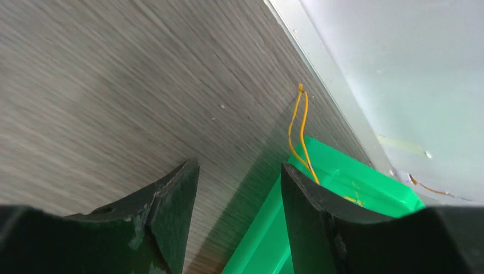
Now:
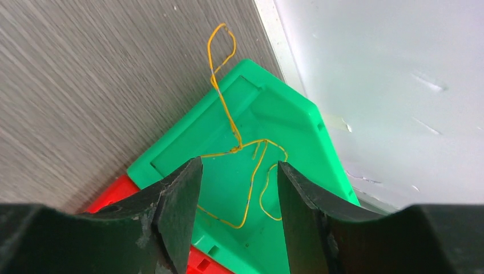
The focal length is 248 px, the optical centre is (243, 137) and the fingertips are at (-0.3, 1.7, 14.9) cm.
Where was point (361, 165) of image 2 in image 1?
[442, 182]
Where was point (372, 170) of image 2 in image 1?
[457, 187]
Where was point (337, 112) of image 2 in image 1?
[412, 140]
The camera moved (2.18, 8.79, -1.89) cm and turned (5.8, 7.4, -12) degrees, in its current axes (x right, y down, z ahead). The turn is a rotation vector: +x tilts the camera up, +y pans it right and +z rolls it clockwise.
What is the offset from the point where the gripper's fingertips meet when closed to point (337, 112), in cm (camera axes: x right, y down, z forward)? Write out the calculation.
Same point in image 1: (412, 140)
Lens distortion: small
Without the rotation = (412, 140) rotated by (-5.8, -7.4, 12) degrees = (364, 194)
Shift in y = 194 - 112 = 82 px
Pixels from centre = 194 - 137 = 57 px
Depth = (focal length * move down - pixels from centre * move ahead) / shift = (248 * 8.79 - 57 * (-1.89)) / 82 = (2179.92 - (-107.73)) / 82 = 2287.65 / 82 = 27.9 cm
Right of the camera = (x - centre x) * depth / focal length = (337 - 243) * 27.9 / 248 = 10.6 cm
Down from the camera = (y - centre y) * depth / focal length = (112 - 137) * 27.9 / 248 = -2.8 cm
From the fingertips = (right, down, depth) - fingertips = (10.6, -2.8, 27.9) - (-0.3, 1.7, 14.9) = (10.9, -4.5, 13.0) cm
Would closing now pinch that exact spot? no
